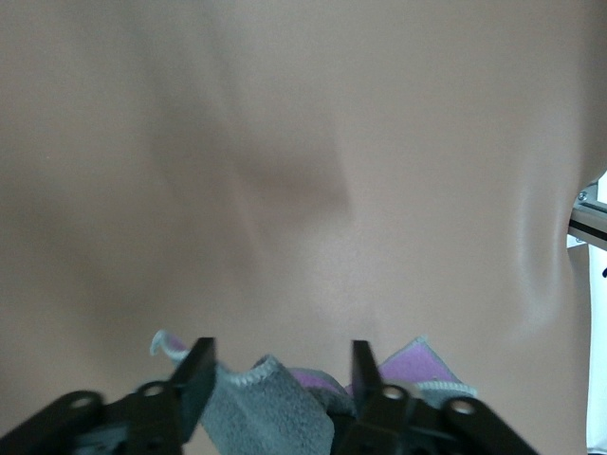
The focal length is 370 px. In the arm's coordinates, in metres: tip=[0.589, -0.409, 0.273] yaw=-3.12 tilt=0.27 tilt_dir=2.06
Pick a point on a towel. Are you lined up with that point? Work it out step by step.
Towel: at (275, 411)
Spot straight below the gripper: (283, 370)
Error right in the picture: about -0.005 m
Error up in the picture: about -0.006 m
Picture right, in the arm's axes = (cos(yaw), sin(yaw)) = (cos(-3.12), sin(-3.12)) = (-1.000, -0.022)
Picture up, in the arm's axes = (-sin(yaw), cos(yaw)) = (0.022, -1.000)
Move = error right * picture right + error up * picture up = -0.005 * (-1.000, -0.022) + (-0.006) * (0.022, -1.000) = (0.005, 0.006) m
Target = tip + move = (0.589, -0.409) + (0.005, 0.006) = (0.594, -0.403) m
Distance to move = sqrt(0.005^2 + 0.006^2) = 0.008 m
Lined up (within 0.02 m)? 0.008 < 0.02, so yes
